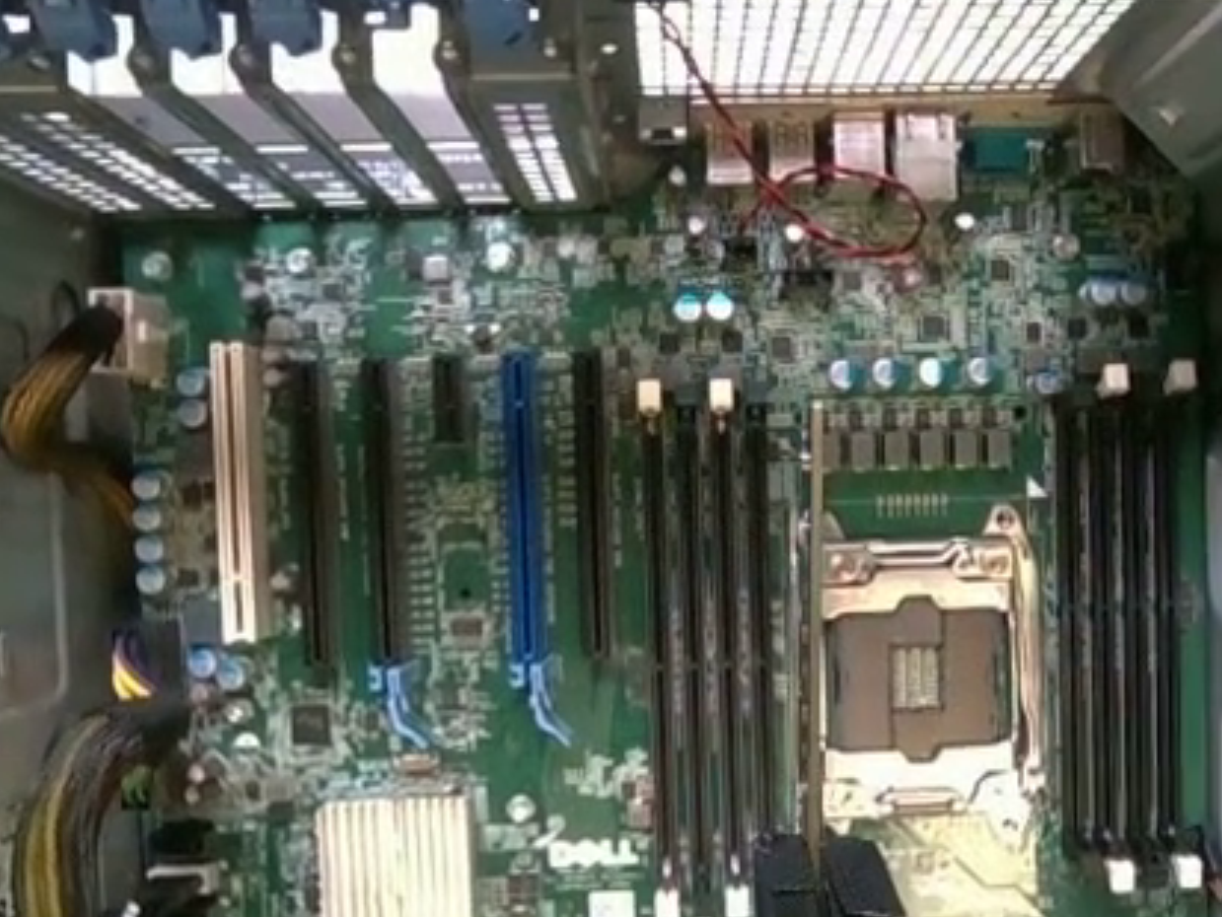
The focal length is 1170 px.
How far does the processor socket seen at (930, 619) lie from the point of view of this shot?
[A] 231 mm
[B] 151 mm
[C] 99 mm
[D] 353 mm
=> D
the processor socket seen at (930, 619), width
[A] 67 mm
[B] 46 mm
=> A
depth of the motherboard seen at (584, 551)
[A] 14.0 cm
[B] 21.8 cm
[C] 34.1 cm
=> C
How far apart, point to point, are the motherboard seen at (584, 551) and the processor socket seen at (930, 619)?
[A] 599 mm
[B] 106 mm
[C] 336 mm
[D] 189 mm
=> B
